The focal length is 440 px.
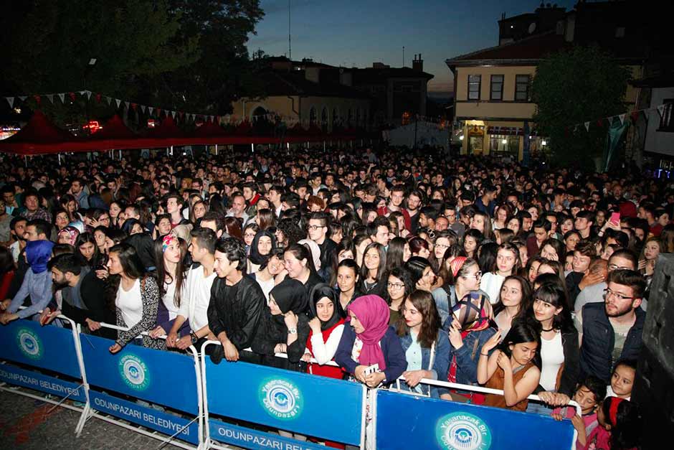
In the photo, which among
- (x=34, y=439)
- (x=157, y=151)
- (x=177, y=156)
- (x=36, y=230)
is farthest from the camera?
(x=157, y=151)

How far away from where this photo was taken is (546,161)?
1075 inches

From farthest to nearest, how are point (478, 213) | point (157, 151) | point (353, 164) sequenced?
1. point (157, 151)
2. point (353, 164)
3. point (478, 213)

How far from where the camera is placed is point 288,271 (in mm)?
4742

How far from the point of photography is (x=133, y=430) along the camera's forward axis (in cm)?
470

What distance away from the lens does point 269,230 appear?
6484 millimetres

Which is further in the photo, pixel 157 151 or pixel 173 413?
pixel 157 151

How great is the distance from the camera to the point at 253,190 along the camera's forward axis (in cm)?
967

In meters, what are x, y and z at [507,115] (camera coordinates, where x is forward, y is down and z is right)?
(32.88, -8.18, 12.78)

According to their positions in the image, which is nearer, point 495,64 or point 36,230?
point 36,230

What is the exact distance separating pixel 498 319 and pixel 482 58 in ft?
109

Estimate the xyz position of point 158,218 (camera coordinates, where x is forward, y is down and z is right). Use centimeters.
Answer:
(732, -11, -299)

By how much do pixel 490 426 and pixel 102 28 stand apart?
23586 mm

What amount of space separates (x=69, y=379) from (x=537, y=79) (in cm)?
2166

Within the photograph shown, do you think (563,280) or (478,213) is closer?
(563,280)

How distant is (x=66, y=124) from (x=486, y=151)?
28337mm

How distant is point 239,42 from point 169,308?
30.2 m

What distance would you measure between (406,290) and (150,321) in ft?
8.80

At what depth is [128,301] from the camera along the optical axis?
4.62m

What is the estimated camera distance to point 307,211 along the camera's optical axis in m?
8.97

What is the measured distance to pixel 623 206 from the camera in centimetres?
962

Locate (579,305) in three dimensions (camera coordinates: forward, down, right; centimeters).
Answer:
(496, 91, 275)

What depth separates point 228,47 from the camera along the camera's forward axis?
30938 mm
